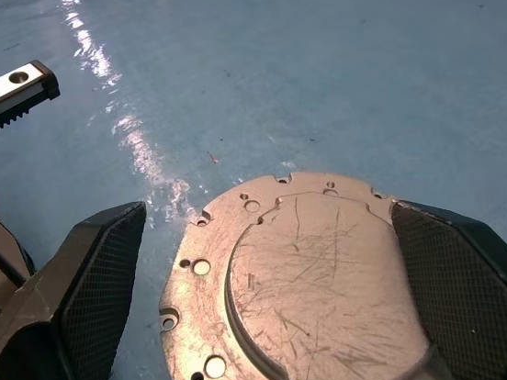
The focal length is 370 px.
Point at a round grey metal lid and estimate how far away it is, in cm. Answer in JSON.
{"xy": [287, 296], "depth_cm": 9.2}
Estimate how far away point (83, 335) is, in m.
0.07
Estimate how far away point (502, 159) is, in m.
0.19
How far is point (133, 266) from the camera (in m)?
0.10
